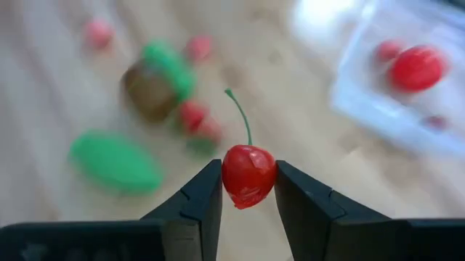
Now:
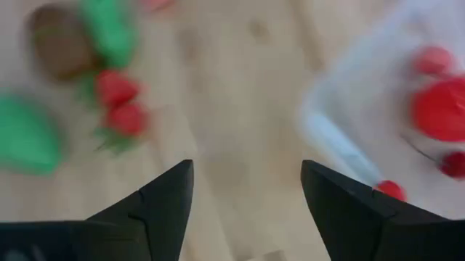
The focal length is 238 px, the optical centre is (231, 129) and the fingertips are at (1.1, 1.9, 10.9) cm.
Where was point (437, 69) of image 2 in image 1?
[394, 53]
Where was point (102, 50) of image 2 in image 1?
[176, 89]
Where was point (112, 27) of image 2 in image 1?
[178, 71]
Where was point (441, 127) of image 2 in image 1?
[412, 82]
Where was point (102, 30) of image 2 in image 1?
[173, 75]
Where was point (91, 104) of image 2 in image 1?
[177, 133]
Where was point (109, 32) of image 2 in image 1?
[178, 75]
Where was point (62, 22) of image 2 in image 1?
[148, 73]
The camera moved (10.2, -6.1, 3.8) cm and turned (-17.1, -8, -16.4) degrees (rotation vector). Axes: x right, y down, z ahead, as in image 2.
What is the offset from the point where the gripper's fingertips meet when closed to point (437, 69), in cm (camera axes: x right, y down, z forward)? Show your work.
Same point in image 1: (394, 53)
Lens distortion: small
Corrected for the turn = (394, 53) rotated by (17.1, 8, 16.4) degrees = (507, 20)
Shift in x = 507 − 437 = 70 px
Pixels from centre = 507 − 231 = 276 px
Depth = (focal length × move right − pixels from centre × move ahead) ÷ shift = (238 × 10.2 − 276 × 3.8) ÷ 70 = (2427.6 − 1048.8) ÷ 70 = 1378.8 ÷ 70 = 19.7 cm
Right of the camera ≈ 17.3 cm
Down from the camera ≈ -5.0 cm
Offset = (right, down, depth) − fingertips = (17.3, -5.0, 19.7) − (1.1, 1.9, 10.9) = (16.2, -6.9, 8.8) cm
Would closing now pinch that exact spot? no
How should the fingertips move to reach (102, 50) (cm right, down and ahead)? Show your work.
Same point in image 1: (176, 89)
Lens distortion: small
Corrected for the turn = (176, 89) rotated by (17.1, 8, 16.4) degrees = (231, 1)
Shift in x = 231 − 102 = 129 px
Pixels from centre = 231 − 231 = 0 px
Depth = (focal length × move right − pixels from centre × move ahead) ÷ shift = (238 × 10.2 − 0 × 3.8) ÷ 129 = (2427.6 − 0) ÷ 129 = 2427.6 ÷ 129 = 18.8 cm
Right of the camera ≈ -10.4 cm
Down from the camera ≈ -6.3 cm
Offset = (right, down, depth) − fingertips = (-10.4, -6.3, 18.8) − (1.1, 1.9, 10.9) = (-11.5, -8.2, 7.9) cm
Would closing now pinch that exact spot? no
